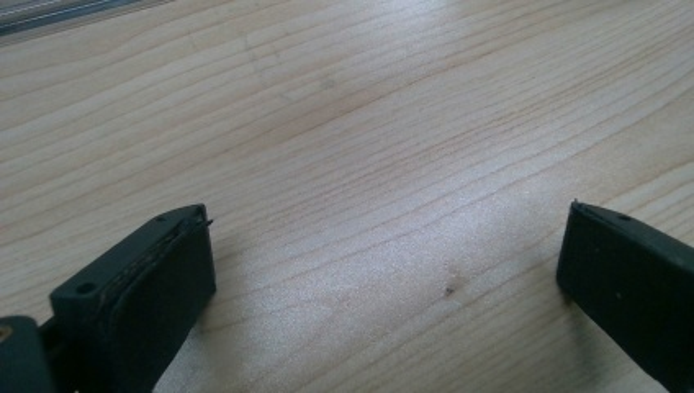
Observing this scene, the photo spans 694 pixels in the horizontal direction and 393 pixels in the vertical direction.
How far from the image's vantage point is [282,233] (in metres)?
0.104

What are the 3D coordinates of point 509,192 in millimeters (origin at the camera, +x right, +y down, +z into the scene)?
(50, -1, 109)

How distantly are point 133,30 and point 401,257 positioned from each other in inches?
5.44

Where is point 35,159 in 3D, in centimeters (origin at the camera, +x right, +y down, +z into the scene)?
(-10.3, -1.2, 11.6)

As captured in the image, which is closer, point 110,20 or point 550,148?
point 550,148

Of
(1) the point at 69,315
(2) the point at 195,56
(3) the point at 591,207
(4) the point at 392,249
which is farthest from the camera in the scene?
(2) the point at 195,56

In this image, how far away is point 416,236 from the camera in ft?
0.339

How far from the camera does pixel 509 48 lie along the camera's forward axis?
0.136m

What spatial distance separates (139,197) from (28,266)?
3.4 centimetres

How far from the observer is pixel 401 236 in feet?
0.339

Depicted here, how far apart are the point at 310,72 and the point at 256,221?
6.0 cm

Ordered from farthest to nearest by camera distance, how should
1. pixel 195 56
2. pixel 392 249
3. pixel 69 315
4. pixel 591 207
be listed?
pixel 195 56, pixel 392 249, pixel 591 207, pixel 69 315

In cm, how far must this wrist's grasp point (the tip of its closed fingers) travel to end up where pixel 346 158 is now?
2.2

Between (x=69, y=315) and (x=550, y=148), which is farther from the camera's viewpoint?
(x=550, y=148)

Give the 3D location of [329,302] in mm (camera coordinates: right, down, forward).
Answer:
(-5, 28, 96)

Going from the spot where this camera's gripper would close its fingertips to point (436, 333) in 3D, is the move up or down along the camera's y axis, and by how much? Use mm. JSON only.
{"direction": "down", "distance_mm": 28}

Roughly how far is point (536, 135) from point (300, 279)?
0.294 feet

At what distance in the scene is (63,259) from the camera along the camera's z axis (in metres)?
0.102

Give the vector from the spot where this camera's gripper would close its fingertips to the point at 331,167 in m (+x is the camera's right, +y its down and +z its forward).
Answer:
(-0.015, -0.017, 0.000)

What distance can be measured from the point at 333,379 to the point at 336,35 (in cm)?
12.1

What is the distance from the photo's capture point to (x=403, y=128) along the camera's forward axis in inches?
4.71

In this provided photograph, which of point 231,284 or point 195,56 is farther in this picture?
point 195,56

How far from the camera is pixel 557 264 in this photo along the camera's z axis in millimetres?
99

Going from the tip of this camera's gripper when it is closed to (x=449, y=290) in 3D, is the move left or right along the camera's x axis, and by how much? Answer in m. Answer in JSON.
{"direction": "right", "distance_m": 0.018}

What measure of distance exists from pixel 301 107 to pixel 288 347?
0.255ft

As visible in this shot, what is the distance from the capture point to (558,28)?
0.459 ft

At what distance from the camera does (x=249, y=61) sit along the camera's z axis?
134mm
